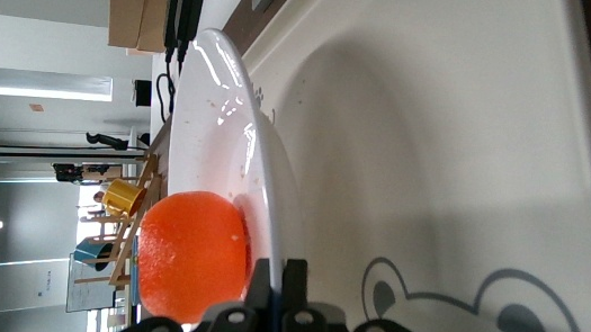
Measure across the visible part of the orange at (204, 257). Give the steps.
Real span ≈ 5.6 cm
Edge pixels: (139, 257), (248, 257)
Span in pixels = 248 - 139 = 109 px
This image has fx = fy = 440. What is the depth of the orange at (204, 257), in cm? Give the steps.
Depth = focal length * real span / span in pixels = 440 * 5.6 / 109 = 22.6 cm
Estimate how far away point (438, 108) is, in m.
0.156
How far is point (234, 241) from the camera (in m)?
0.231
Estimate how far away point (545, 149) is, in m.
0.117
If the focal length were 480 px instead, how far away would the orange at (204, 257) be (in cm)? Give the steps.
Depth = focal length * real span / span in pixels = 480 * 5.6 / 109 = 24.7 cm
